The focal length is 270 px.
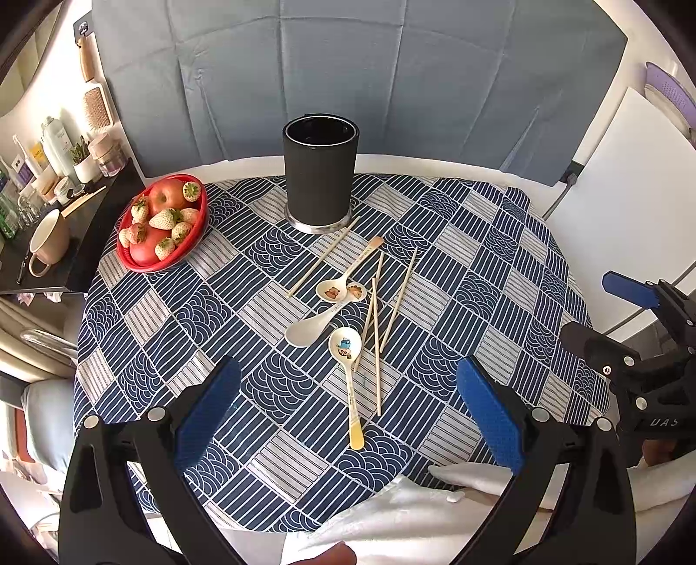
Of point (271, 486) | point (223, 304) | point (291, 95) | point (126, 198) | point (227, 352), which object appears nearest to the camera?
point (271, 486)

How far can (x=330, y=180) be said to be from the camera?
363mm

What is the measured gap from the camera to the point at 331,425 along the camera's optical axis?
0.289 meters

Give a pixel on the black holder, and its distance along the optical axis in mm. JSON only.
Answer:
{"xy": [320, 174], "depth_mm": 351}

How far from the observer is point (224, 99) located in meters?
0.381

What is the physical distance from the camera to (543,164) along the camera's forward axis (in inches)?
21.58

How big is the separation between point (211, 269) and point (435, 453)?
0.412 meters

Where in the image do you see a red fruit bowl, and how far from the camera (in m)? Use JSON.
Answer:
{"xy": [163, 224], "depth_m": 0.310}

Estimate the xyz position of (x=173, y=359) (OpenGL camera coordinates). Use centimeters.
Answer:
(-23.8, -10.5, -30.3)

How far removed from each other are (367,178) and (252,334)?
1.199 ft

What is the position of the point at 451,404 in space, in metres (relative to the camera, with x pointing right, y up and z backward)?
(0.139, -0.162, -0.310)

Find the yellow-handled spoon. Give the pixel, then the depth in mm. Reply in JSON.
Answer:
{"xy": [349, 377], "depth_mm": 310}

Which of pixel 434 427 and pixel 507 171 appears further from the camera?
pixel 507 171

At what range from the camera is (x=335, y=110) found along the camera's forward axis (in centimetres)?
44.3

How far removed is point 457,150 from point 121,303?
2.479 feet

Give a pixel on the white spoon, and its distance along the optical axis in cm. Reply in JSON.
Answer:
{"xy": [311, 327], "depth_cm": 33.9}

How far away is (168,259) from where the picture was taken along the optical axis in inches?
12.19

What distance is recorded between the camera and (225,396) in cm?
9.6

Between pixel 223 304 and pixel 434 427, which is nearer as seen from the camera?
pixel 434 427

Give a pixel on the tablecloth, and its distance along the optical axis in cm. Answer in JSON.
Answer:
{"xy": [477, 269], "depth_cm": 42.5}

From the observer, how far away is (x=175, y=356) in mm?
305

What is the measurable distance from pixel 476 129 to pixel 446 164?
0.391 feet
